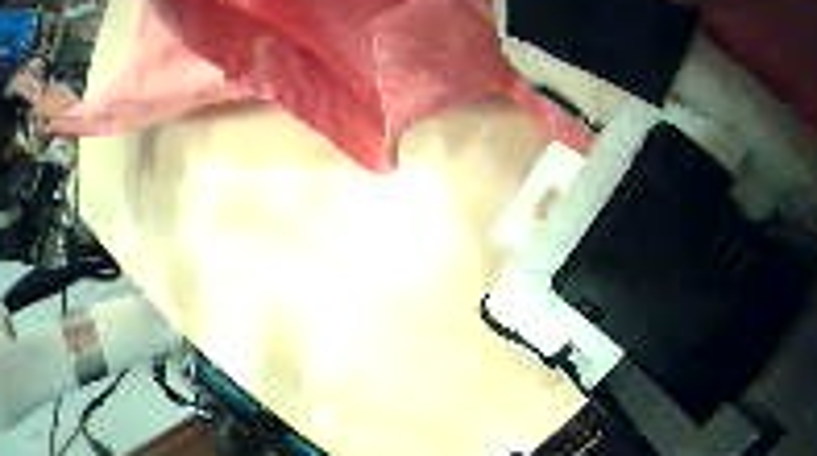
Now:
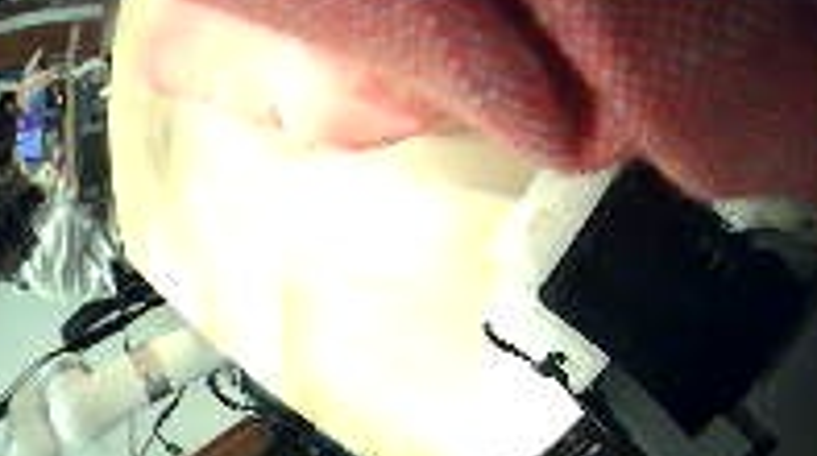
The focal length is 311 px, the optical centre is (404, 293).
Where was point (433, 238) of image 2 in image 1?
[572, 151]
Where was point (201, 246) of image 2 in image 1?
[175, 179]
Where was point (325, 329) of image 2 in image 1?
[352, 289]
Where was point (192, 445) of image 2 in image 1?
[125, 445]
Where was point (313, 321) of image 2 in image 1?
[333, 276]
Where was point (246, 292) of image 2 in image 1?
[230, 238]
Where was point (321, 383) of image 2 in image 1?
[324, 372]
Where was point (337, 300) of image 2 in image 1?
[386, 242]
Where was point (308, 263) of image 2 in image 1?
[348, 186]
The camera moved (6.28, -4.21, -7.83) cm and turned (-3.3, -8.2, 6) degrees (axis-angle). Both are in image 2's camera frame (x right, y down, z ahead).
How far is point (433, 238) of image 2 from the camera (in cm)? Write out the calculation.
Same point in image 1: (572, 151)
Lens distortion: too large to triangulate
Depth by eye ≈ 17.9 cm
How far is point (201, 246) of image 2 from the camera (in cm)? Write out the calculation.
Same point in image 1: (175, 179)
Lens distortion: too large to triangulate
Depth by eye ≈ 34.5 cm
